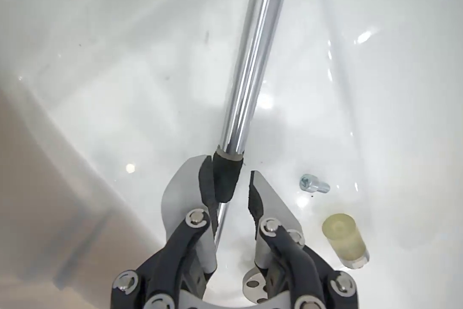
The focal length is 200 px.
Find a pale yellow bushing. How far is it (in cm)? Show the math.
Location: (340, 230)
Edges: (333, 249), (359, 233)
Apparent span = sqrt((359 - 333)^2 + (249 - 233)^2) = 31 px
Actual span: about 2.4 cm
Distance = focal length * actual span / apparent span = 200 * 2.4 / 31 = 15.5 cm
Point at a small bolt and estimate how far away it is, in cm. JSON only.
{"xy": [310, 183], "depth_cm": 14.3}
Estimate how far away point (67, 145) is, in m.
0.138
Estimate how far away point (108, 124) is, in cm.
13.0
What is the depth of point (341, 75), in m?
0.113
